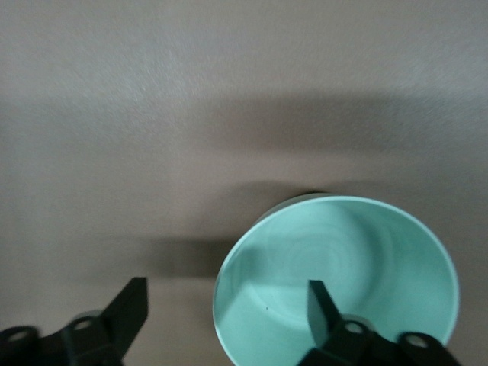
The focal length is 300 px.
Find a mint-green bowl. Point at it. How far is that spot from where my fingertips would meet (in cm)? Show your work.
Where the fingertips would meet: pixel (227, 297), depth ≈ 16.4 cm
Mint-green bowl: pixel (386, 272), depth ≈ 18.3 cm
Forward = object depth - fingertip depth = 18.3 - 16.4 = 1.9 cm
Right of the fingertips ≈ 9.8 cm
Down from the fingertips ≈ -0.9 cm
Total distance = √(forward² + right² + down²) = √(1.9² + 9.8² + (-0.9)²) = 10.0 cm
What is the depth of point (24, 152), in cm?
17.5
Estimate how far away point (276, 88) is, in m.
0.162
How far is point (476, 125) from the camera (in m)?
0.164
